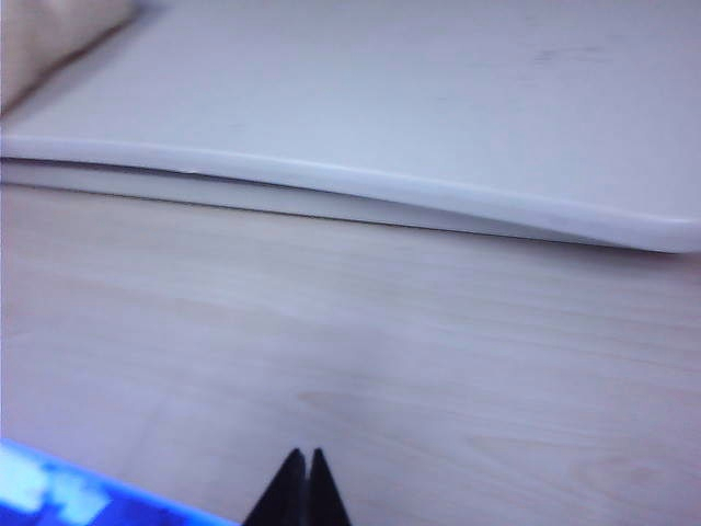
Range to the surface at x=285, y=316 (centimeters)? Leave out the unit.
26.3

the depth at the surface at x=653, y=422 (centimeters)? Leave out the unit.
19.6

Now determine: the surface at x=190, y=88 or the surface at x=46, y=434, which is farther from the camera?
surface at x=190, y=88

